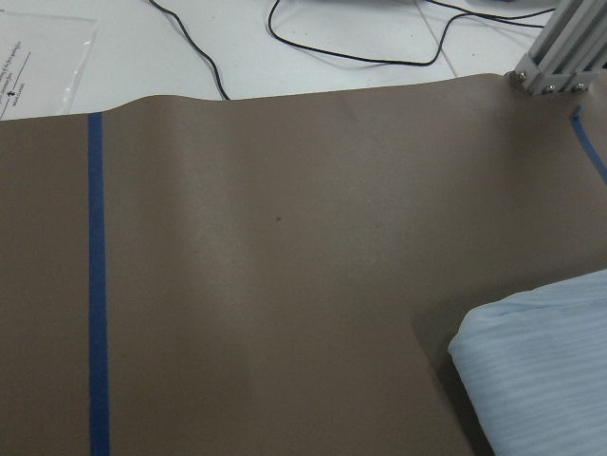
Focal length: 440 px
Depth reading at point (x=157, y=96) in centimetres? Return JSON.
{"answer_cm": 34.9}
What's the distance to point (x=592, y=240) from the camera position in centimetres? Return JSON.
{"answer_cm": 33.0}
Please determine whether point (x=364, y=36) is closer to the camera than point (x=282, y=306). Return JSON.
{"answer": false}
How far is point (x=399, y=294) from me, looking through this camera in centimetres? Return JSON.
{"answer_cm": 29.2}
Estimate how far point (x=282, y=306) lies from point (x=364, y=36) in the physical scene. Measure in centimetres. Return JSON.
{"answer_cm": 44.5}
